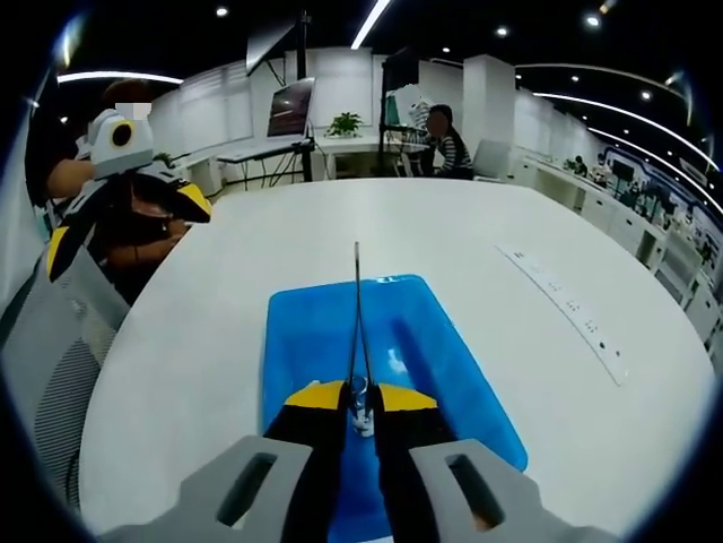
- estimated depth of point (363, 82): 130 in
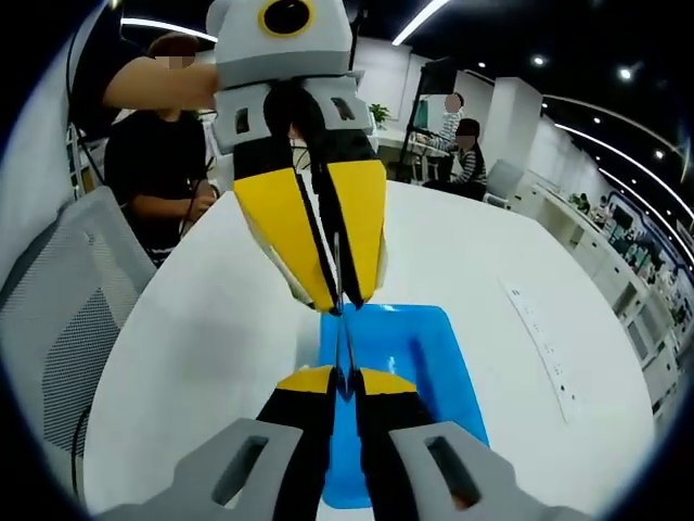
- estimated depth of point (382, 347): 9 in
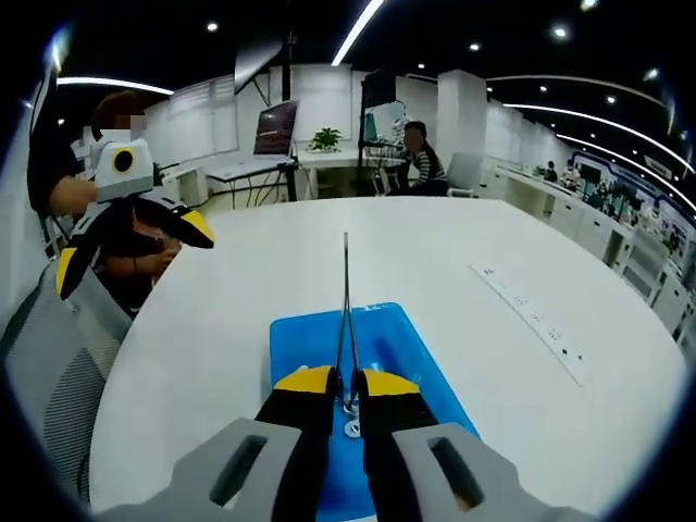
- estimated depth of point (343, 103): 143 in
